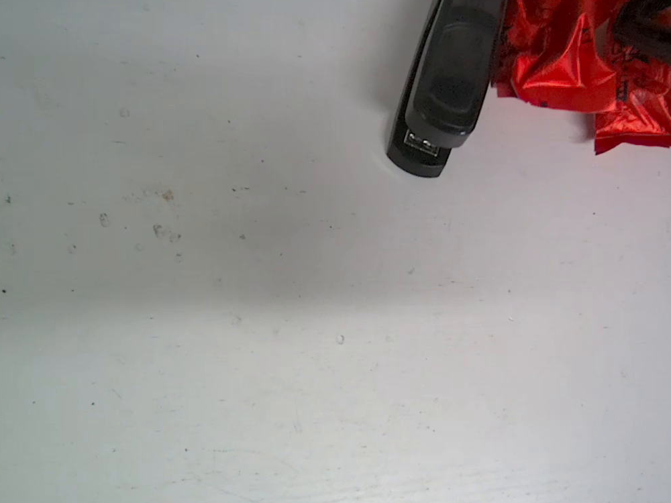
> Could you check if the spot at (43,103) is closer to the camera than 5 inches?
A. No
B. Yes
A. No
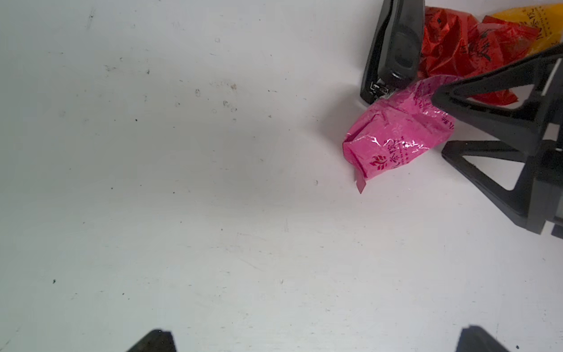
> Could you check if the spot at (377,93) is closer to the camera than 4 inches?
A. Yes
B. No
B. No
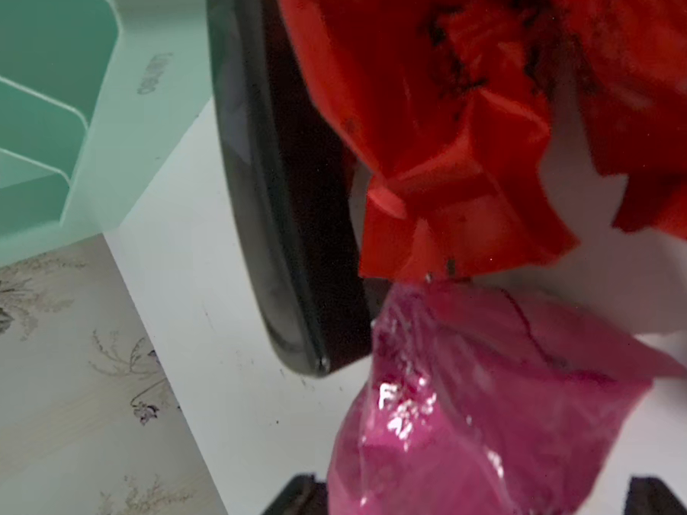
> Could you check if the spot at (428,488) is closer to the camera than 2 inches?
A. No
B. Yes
A. No
